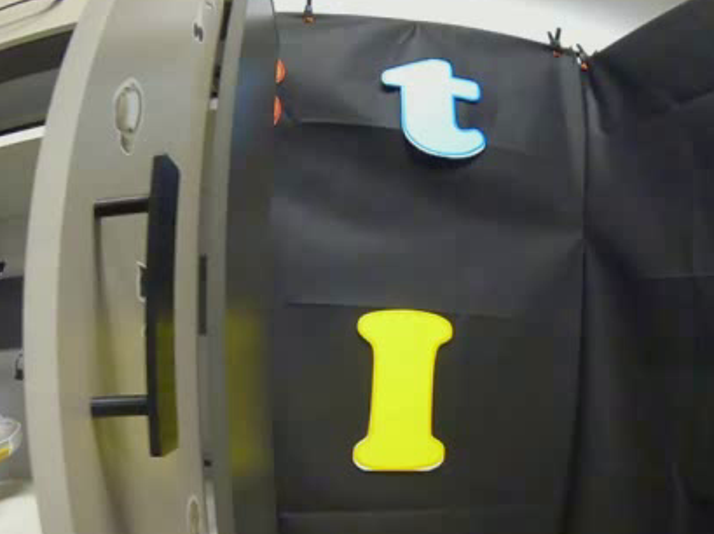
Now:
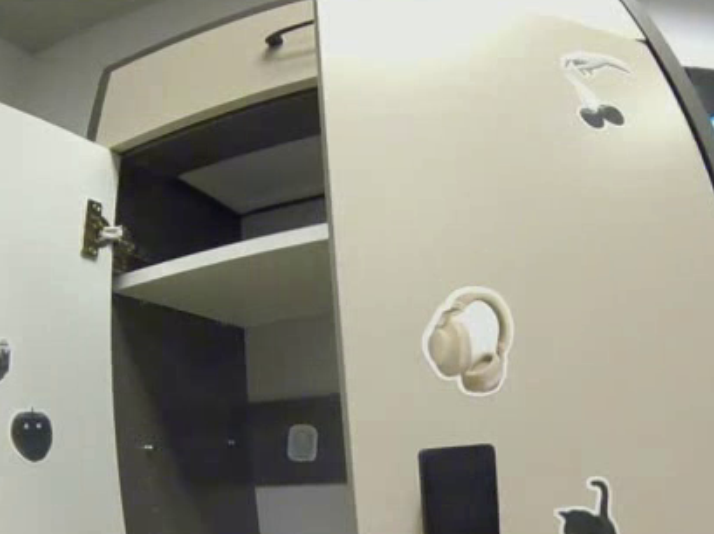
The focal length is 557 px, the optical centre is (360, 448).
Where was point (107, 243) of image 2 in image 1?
out of view
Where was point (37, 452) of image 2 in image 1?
out of view
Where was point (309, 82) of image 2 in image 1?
out of view
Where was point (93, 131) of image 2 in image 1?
out of view
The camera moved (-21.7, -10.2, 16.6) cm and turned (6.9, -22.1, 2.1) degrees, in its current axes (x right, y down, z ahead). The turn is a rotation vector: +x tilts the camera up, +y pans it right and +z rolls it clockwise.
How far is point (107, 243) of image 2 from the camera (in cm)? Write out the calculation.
Same point in image 1: out of view, so can't triangulate
Depth by eye: about 41.5 cm
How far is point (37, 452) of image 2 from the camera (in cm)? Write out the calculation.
Same point in image 1: out of view, so can't triangulate
Depth by eye: about 35.0 cm
